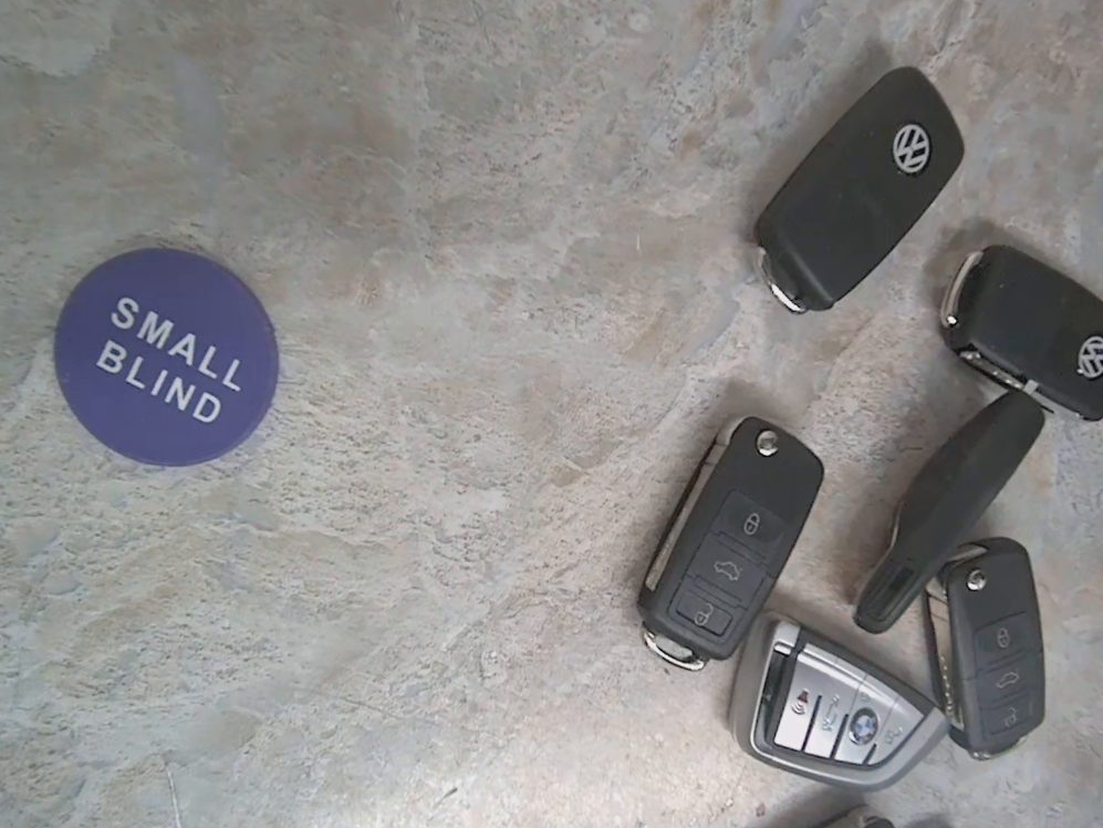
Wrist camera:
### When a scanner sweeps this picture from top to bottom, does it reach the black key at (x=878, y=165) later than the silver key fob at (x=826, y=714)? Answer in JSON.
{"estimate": "no"}

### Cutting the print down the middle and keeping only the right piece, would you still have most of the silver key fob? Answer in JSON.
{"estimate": "yes"}

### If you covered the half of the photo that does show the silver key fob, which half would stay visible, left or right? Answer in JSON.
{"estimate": "left"}

